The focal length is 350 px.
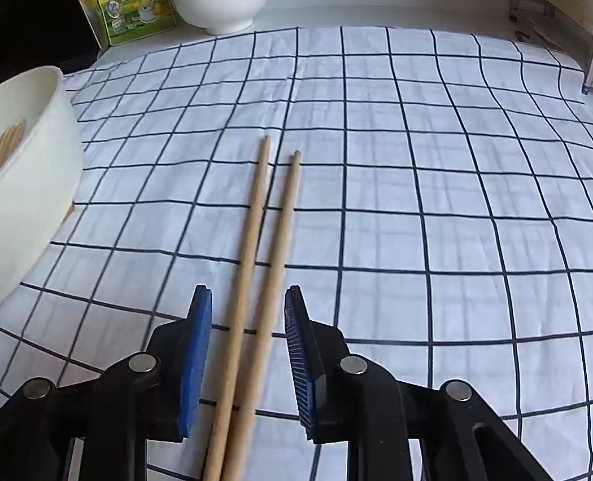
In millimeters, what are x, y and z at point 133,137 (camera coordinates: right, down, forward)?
(-143, -91, 273)

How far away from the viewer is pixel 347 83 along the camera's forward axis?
286 millimetres

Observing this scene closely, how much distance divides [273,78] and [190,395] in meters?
0.30

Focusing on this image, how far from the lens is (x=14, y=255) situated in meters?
0.17

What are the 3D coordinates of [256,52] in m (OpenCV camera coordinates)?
(-0.037, -0.197, 0.325)

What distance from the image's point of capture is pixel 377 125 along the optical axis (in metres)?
0.25

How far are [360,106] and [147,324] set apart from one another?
0.735 ft

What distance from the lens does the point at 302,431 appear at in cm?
13.6

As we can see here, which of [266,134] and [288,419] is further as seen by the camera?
[266,134]

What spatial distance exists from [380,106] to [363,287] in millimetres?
162

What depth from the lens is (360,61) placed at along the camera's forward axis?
11.92 inches

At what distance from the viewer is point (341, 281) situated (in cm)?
17.8

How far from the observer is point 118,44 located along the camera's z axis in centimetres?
45.6

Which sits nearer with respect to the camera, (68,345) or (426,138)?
(68,345)

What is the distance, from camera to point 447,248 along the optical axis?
18.3cm

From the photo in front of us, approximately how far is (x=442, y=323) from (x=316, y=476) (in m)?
0.09

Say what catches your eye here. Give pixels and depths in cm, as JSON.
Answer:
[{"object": "checked cloth", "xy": [444, 184], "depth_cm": 21.0}]

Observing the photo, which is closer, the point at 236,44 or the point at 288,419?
the point at 288,419
